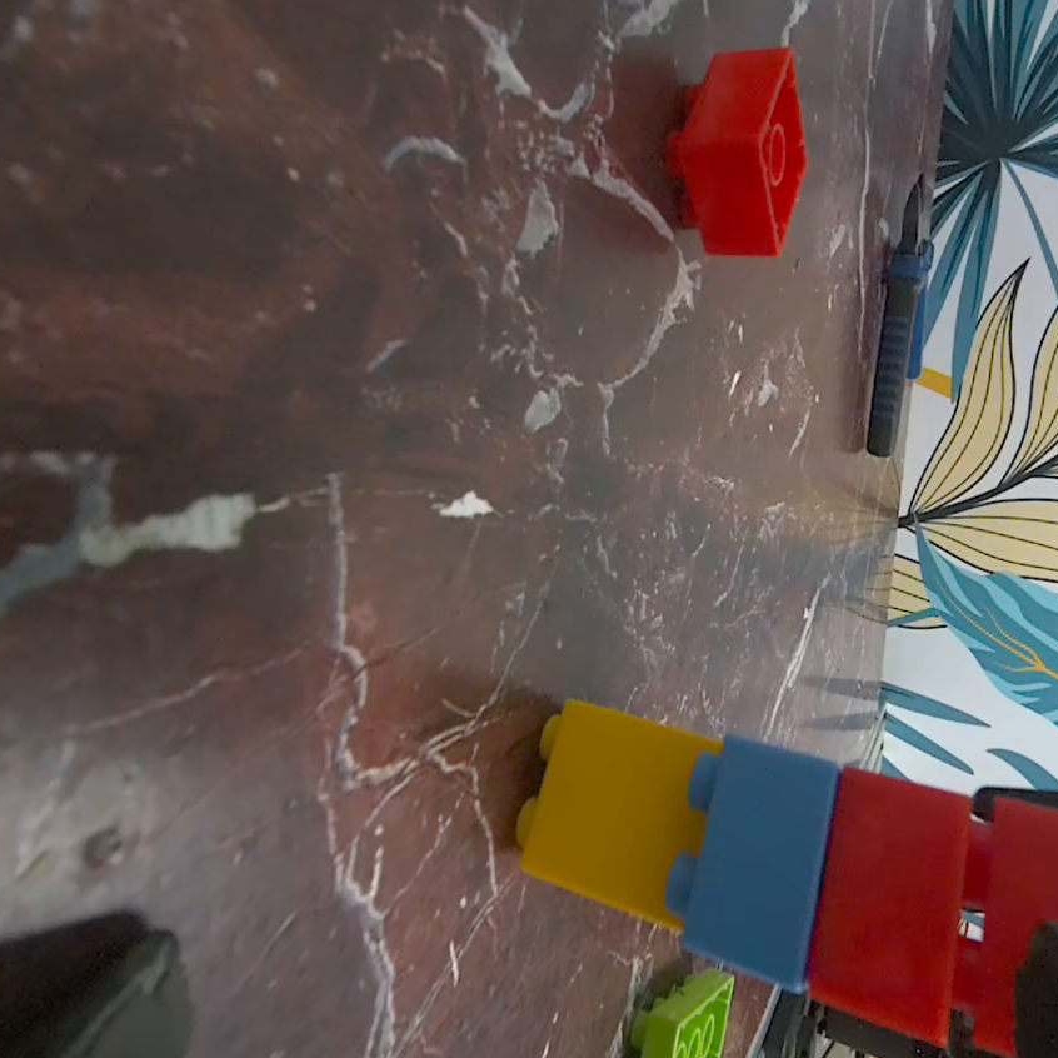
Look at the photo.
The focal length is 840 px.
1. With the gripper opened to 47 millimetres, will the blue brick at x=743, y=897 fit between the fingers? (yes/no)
Yes.
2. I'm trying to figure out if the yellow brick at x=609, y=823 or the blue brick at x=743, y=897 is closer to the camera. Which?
Should be the blue brick.
